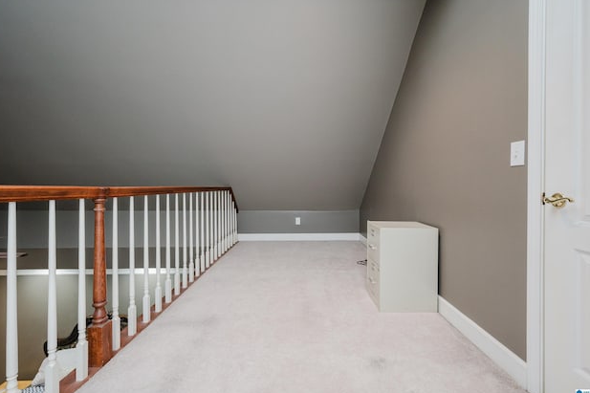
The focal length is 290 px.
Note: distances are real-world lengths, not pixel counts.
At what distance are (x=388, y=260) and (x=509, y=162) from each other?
0.91 m

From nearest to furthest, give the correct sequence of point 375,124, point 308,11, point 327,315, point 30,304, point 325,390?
point 325,390
point 327,315
point 308,11
point 375,124
point 30,304

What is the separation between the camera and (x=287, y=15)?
2.48 m

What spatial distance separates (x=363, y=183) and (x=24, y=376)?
17.7 feet

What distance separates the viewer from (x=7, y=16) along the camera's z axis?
2.57 m

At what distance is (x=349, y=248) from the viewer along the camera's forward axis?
4.14 m

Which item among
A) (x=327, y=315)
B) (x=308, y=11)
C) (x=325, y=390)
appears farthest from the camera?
(x=308, y=11)

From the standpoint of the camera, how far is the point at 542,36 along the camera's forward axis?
1121 millimetres

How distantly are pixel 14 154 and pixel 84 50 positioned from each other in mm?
2153

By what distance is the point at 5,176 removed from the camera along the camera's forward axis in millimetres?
4102

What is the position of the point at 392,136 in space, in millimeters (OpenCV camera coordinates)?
(1036, -641, 3051)

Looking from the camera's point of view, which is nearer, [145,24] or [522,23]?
[522,23]

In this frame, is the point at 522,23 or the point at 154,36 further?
the point at 154,36

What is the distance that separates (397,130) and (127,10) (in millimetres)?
2691

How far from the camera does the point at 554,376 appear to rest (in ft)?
3.56

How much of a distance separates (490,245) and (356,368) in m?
0.88

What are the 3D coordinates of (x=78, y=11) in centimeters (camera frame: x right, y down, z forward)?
(-190, -162, 250)

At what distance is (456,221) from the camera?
1729 millimetres

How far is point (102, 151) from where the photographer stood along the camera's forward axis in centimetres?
370

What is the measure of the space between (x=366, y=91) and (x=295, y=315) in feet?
7.57

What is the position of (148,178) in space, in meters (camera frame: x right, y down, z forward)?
(-2.12, -0.26, 4.14)

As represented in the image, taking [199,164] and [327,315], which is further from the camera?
[199,164]

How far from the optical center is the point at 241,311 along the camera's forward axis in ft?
6.33
